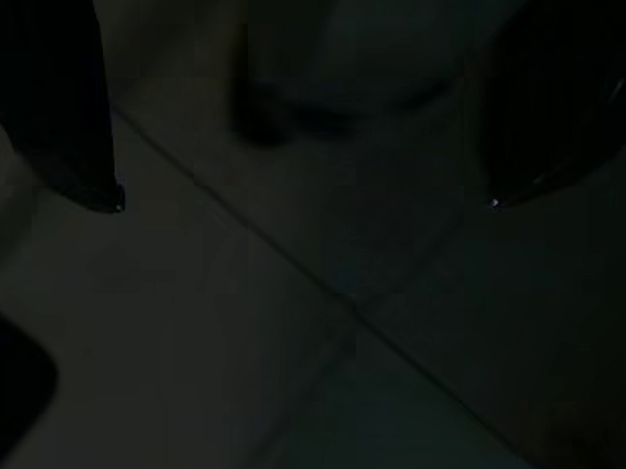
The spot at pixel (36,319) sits 673 mm from the camera.
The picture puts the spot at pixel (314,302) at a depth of 699 mm.
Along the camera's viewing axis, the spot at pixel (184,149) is 669 mm out.
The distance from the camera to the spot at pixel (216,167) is 674 mm.
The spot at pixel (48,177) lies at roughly 93 mm from the camera.
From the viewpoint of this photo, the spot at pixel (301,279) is 695 mm away.
